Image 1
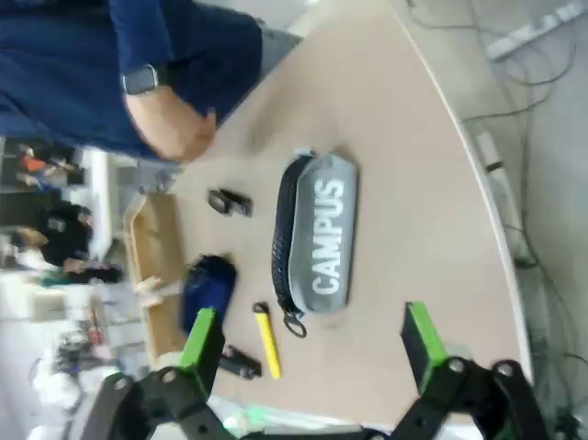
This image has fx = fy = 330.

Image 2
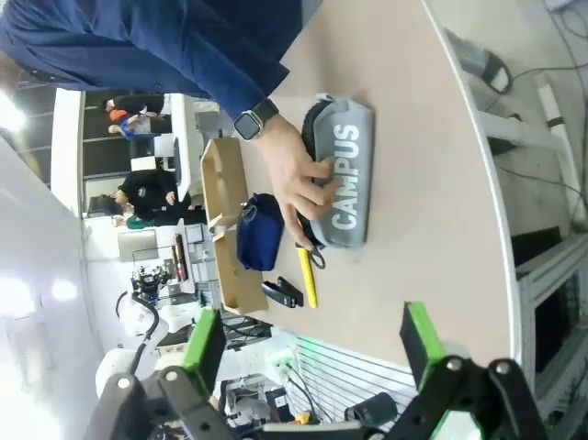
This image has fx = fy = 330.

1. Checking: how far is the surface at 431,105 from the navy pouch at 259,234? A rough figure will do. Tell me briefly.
Approximately 50 cm.
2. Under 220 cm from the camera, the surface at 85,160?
no
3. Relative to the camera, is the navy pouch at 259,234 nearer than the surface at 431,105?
no
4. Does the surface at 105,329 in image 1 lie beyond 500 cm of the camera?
no
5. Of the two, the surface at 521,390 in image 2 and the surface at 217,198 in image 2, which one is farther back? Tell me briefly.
Farther: the surface at 217,198 in image 2
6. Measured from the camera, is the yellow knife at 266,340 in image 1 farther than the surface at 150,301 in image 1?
no
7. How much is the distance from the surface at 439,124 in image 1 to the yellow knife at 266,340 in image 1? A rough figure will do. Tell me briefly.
About 45 cm, straight-line.
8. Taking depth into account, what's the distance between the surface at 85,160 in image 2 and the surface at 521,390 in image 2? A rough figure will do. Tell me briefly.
Somewhere around 616 cm.
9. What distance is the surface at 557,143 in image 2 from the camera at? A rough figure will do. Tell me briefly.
Around 72 cm.
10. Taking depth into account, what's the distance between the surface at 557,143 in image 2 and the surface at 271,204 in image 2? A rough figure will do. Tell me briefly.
About 84 cm, straight-line.
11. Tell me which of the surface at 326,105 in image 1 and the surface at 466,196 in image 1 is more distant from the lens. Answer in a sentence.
The more distant is the surface at 326,105 in image 1.
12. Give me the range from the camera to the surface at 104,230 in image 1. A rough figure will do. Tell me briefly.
Looks like 183 cm.
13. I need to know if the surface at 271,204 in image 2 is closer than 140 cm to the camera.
yes
